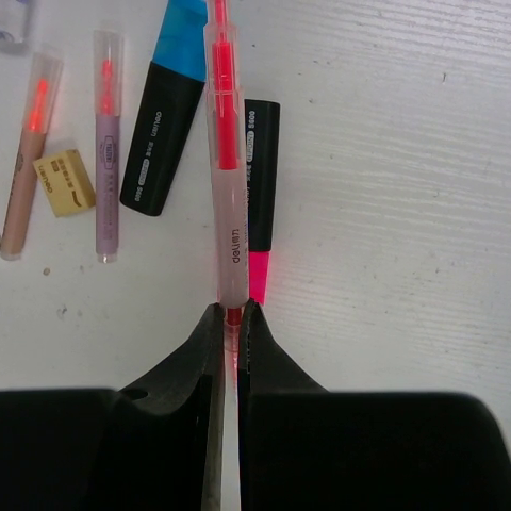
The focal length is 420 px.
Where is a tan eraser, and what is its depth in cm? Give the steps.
Pixel: (62, 172)
Opposite edges: (54, 154), (76, 212)
Size in pixels = √((76 − 54)² + (212 − 154)²) = 62 px
Actual size ≈ 3.2 cm
Distance from the camera = focal length × actual size / size in pixels = 420 × 3.2 / 62 = 21.7 cm
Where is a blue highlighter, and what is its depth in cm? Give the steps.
Pixel: (176, 80)
Opposite edges: (141, 99), (195, 112)
Size in pixels = √((195 − 141)² + (112 − 99)²) = 56 px
Actual size ≈ 2.6 cm
Distance from the camera = focal length × actual size / size in pixels = 420 × 2.6 / 56 = 19.5 cm
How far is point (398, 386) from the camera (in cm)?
24.3
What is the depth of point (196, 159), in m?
0.218
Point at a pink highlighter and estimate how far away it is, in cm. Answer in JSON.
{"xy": [263, 114], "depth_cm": 19.6}
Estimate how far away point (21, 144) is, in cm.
22.3
